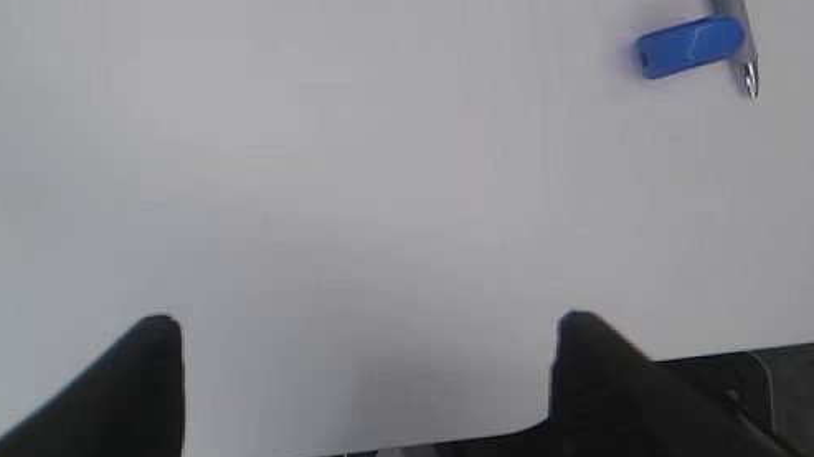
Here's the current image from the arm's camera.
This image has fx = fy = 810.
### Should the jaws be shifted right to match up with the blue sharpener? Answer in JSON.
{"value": true}

